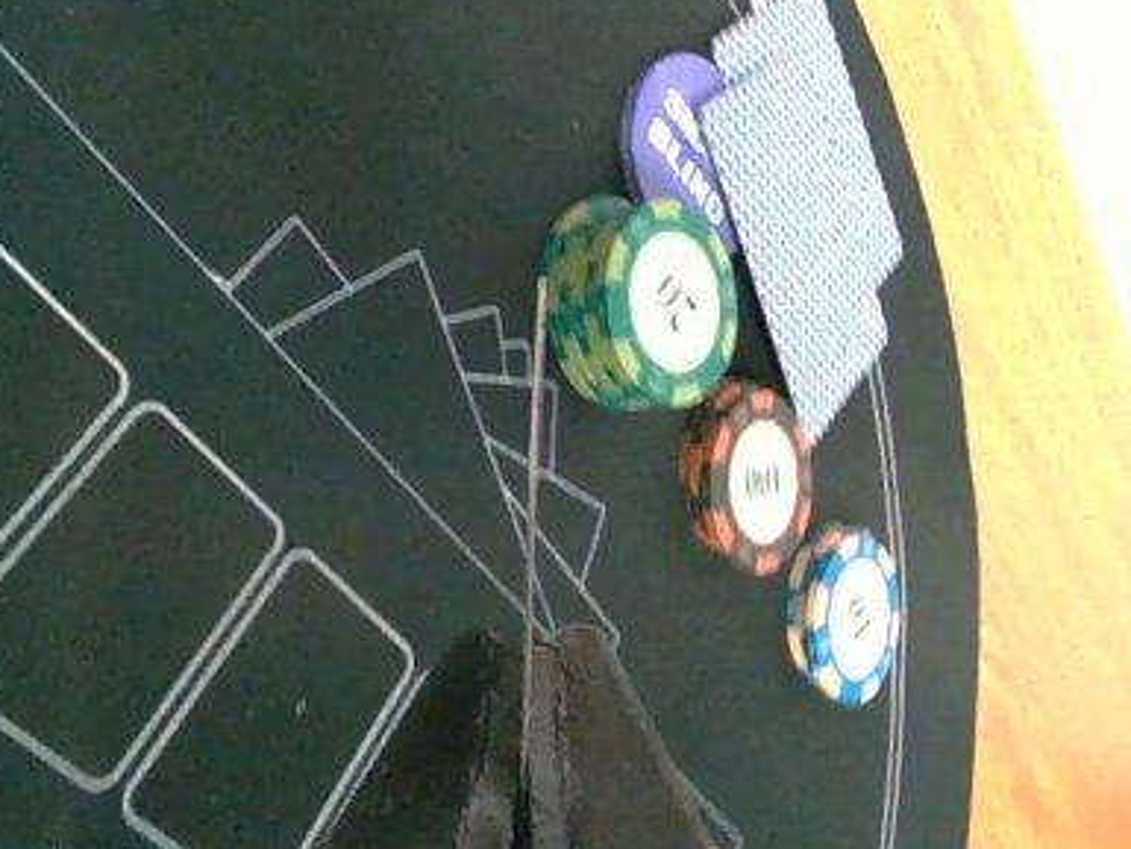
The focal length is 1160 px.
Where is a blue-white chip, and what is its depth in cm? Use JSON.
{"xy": [847, 612], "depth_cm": 28.1}
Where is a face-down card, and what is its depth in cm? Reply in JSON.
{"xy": [809, 186], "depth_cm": 29.5}
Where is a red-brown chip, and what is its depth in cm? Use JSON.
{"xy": [750, 477], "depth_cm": 25.6}
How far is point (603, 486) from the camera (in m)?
0.237
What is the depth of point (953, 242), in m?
0.360
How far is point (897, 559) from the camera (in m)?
0.319
